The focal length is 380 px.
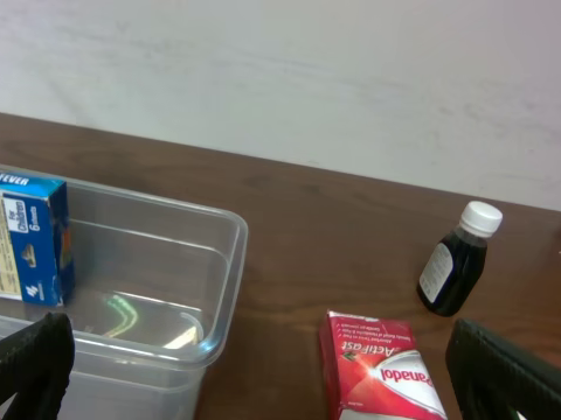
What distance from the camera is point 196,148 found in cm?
59.6

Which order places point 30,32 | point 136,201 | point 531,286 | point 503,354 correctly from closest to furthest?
point 503,354
point 136,201
point 531,286
point 30,32

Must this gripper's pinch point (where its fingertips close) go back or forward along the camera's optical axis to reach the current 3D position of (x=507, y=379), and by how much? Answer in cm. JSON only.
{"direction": "back", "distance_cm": 2.0}

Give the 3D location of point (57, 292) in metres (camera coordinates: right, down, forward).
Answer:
(-0.163, 0.060, 0.267)

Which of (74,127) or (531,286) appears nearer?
(531,286)

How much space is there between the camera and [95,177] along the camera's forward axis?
1.508 feet

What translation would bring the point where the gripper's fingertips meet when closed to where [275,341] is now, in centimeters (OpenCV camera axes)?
(0.1, 7.2, 21.2)

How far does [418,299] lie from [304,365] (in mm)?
159

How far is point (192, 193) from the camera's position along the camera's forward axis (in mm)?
478

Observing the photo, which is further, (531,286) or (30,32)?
(30,32)

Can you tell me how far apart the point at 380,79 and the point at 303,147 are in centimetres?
14.9

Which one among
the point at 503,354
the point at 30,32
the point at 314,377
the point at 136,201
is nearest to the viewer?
the point at 503,354

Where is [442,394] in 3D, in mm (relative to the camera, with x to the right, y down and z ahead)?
(125, 143, 299)

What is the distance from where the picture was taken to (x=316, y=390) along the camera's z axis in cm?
27.7

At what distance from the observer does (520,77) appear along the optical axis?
1.836ft

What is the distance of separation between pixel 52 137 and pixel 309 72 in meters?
0.385

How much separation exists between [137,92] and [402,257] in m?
0.437

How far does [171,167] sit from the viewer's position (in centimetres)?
52.4

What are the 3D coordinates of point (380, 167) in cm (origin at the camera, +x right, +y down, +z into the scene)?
(16.1, -6.9, 62.5)

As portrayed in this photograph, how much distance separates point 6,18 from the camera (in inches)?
19.58

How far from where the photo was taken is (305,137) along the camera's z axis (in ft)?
1.956

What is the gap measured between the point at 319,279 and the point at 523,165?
1.477 ft

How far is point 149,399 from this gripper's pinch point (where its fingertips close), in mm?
158

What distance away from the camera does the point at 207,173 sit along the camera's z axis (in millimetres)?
529

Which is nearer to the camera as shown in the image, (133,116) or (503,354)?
(503,354)

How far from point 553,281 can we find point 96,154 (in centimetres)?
61.0

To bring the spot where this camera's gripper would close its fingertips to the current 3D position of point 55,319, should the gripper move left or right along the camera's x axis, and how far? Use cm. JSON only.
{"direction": "left", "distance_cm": 4.8}
